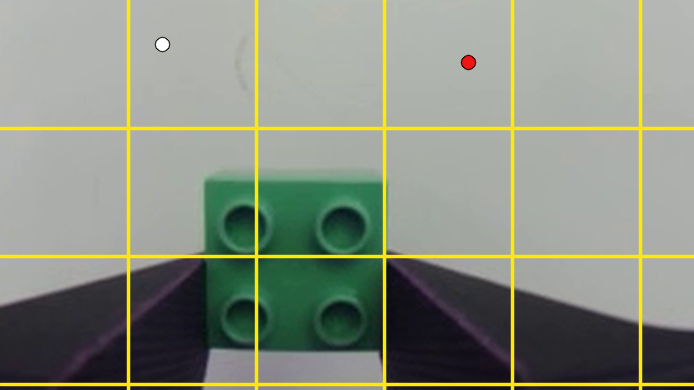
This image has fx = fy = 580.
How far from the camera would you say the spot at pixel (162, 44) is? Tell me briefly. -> Roughly 17.9 cm from the viewpoint.
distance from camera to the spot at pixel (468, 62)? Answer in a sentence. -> The depth is 17.8 cm.
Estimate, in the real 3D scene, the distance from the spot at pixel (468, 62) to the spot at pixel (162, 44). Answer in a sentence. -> The distance is about 10.0 cm.
